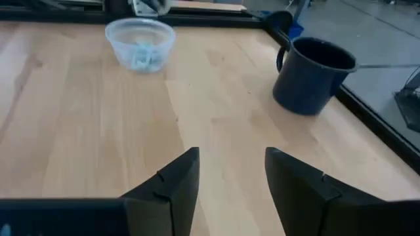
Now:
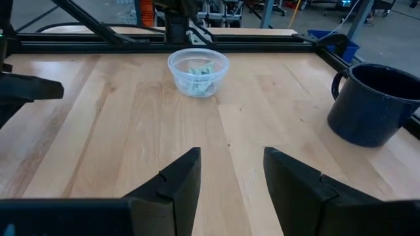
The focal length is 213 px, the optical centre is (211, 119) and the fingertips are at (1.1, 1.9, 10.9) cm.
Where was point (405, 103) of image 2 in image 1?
[336, 73]
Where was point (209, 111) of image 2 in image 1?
[155, 87]
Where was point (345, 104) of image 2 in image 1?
[288, 76]
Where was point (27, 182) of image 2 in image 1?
out of view
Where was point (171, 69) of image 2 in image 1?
[110, 41]
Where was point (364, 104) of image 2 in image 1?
[303, 74]
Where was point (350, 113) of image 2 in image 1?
[291, 84]
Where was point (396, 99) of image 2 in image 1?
[328, 69]
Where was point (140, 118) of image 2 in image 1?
[75, 97]
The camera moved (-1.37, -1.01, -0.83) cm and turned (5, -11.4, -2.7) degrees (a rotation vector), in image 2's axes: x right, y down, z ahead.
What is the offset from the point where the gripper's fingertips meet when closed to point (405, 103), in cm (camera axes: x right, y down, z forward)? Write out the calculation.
In image 1: (336, 73)
Lens distortion: small
Corrected for the turn = (336, 73) rotated by (-5, 11.4, 2.7) degrees = (401, 94)
Parallax in y = 94 - 103 = -9 px, too small to triangulate
Depth ~ 25.2 cm
Right of the camera ~ 23.4 cm
Down from the camera ~ -1.8 cm
From the fingertips = (right, down, depth) - fingertips = (23.4, -1.8, 25.2) - (1.1, 1.9, 10.9) = (22.3, -3.7, 14.3) cm
Between the fingers? no
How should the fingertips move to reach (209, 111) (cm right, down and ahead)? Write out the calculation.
In image 1: (155, 87)
Lens distortion: small
Corrected for the turn = (155, 87) rotated by (-5, 11.4, 2.7) degrees = (200, 105)
Parallax in x = 200 - 209 = -9 px, too small to triangulate
Depth ~ 34.5 cm
Right of the camera = (x - centre x) * depth / focal length = (209 - 211) * 34.5 / 213 = -0.3 cm
Down from the camera = (y - centre y) * depth / focal length = (111 - 119) * 34.5 / 213 = -1.3 cm
From the fingertips = (right, down, depth) - fingertips = (-0.3, -1.3, 34.5) - (1.1, 1.9, 10.9) = (-1.4, -3.2, 23.6) cm
Between the fingers? no
